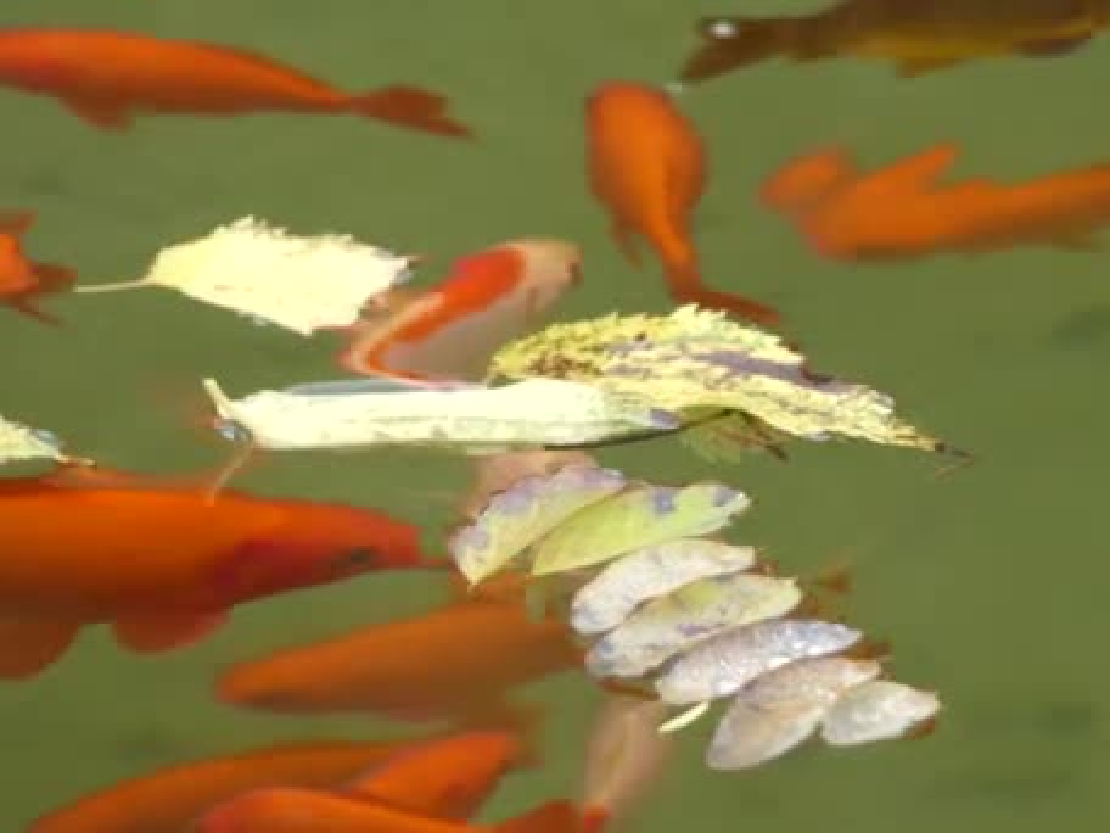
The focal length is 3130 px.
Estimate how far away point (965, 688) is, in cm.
64.4
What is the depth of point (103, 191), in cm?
72.7
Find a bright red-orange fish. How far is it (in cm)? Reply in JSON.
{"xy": [1030, 208], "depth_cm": 71.1}
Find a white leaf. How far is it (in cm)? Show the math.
Location: (439, 417)
Endpoints: (215, 407), (673, 422)
Apparent size = sqrt((673 - 215)^2 + (422 - 407)^2) = 458 px
Physical size: about 9.7 cm
Distance = focal length * physical size / apparent size = 3130 * 9.7 / 458 = 66.3 cm
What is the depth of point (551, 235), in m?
0.717
